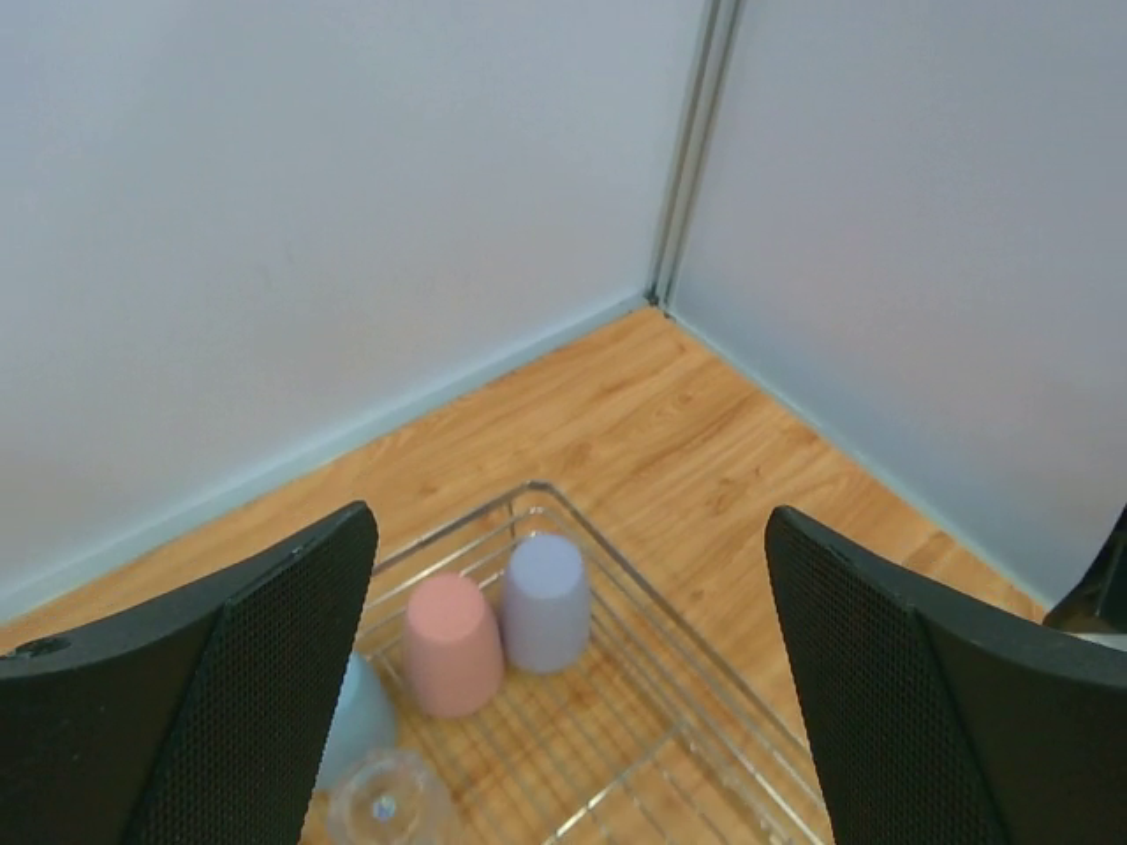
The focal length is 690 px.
Am I right that the pink cup is wider than 0.03 m?
=> yep
Quick check: how far is the dish rack at column 647, row 743 from the pink cup at column 451, row 638? Round it. Reply in plain English.
=> About 0.20 m, straight-line.
Tell me: the dish rack or the pink cup, which is nearer the camera? Reply in plain English.
=> It's the pink cup.
